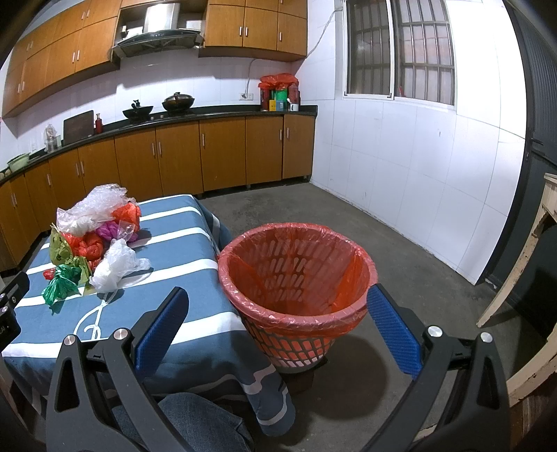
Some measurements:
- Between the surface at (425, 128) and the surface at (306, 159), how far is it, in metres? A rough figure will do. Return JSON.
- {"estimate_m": 1.3}
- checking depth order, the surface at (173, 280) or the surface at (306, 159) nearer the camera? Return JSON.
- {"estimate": "surface at (173, 280)"}
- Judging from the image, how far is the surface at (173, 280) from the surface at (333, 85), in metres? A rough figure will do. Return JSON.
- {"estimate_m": 2.1}
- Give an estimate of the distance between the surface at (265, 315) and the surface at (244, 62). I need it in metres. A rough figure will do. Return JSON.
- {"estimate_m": 2.6}
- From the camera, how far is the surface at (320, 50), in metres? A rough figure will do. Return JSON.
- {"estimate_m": 1.6}
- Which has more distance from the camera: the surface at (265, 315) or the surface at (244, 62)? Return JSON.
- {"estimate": "surface at (244, 62)"}
